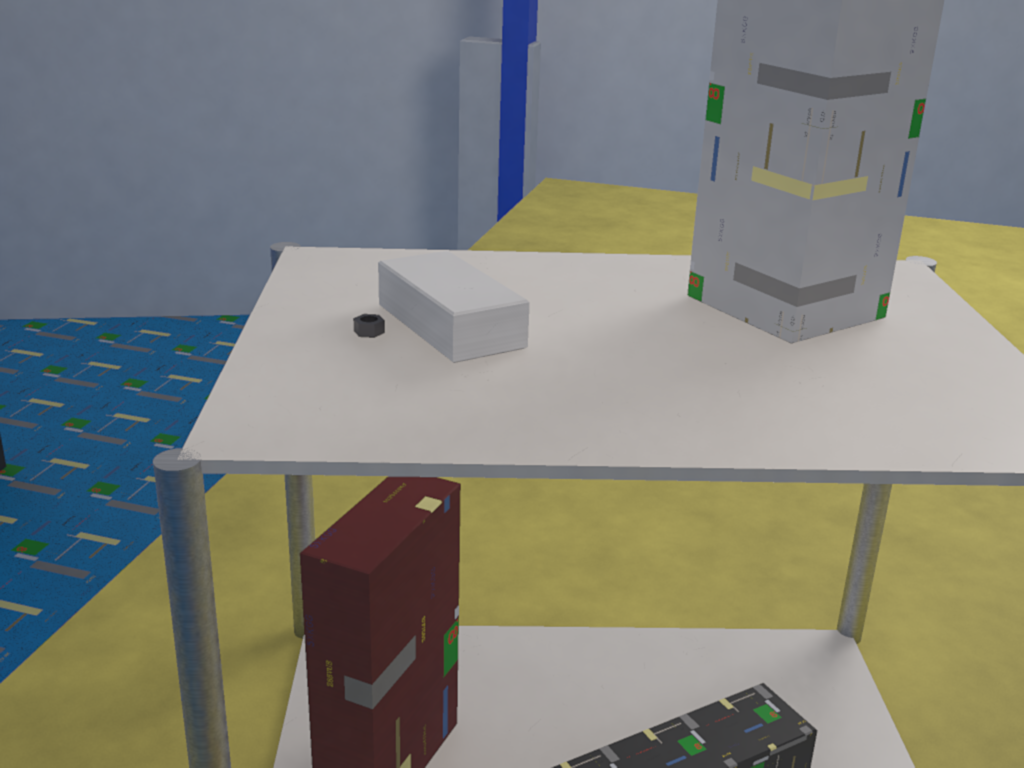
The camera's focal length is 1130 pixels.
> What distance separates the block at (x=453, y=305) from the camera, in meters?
It's 0.493 m away.
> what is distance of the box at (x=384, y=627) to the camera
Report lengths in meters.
Looks like 0.544 m.
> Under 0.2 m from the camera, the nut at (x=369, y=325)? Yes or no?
No
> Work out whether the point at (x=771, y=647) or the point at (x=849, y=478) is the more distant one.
My answer is the point at (x=771, y=647).
